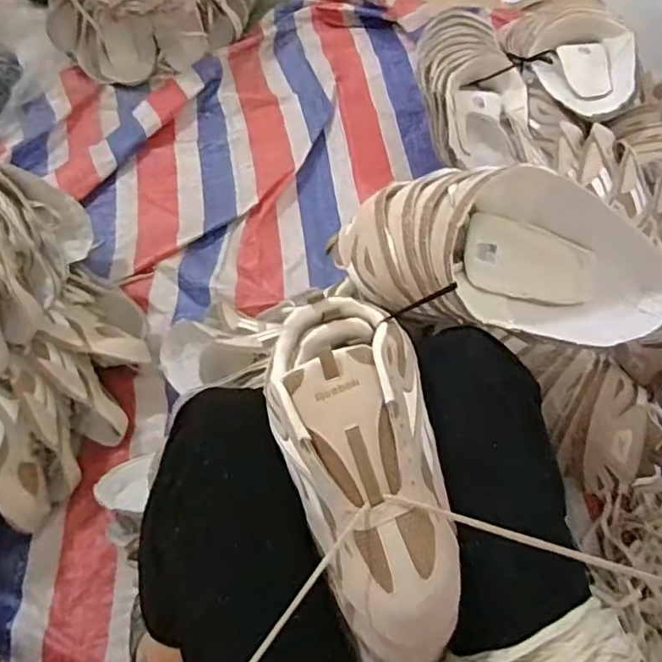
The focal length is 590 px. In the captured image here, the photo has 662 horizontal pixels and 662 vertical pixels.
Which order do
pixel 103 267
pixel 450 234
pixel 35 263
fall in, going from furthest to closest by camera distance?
1. pixel 103 267
2. pixel 35 263
3. pixel 450 234

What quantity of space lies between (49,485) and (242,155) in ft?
2.21

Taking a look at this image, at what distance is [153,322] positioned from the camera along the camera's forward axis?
0.97 metres

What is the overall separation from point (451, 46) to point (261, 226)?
49.7 cm

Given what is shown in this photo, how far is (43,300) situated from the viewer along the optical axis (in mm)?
836

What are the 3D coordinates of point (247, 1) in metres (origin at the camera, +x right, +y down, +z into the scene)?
(-0.195, -0.769, 1.319)

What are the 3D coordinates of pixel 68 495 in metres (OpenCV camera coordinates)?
(-0.346, 0.215, 0.835)

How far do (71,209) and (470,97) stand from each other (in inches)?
27.25

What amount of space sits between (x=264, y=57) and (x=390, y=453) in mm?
1116

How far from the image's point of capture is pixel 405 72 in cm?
126.7

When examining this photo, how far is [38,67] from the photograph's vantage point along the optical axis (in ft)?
4.21

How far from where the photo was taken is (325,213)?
108.3 cm

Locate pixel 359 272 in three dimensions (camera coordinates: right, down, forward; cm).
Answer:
(2.9, -5.8, 57.0)

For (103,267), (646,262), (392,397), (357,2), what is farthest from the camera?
(357,2)

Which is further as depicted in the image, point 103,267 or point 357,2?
point 357,2

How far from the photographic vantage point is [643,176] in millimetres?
743

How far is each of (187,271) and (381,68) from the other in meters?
0.65

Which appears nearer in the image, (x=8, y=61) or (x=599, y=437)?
(x=599, y=437)

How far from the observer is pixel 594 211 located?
538 millimetres

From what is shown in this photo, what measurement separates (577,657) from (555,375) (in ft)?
1.20

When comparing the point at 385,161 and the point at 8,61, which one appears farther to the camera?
the point at 8,61

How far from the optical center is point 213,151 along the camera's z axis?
46.16 inches

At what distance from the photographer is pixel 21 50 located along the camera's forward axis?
4.264 feet
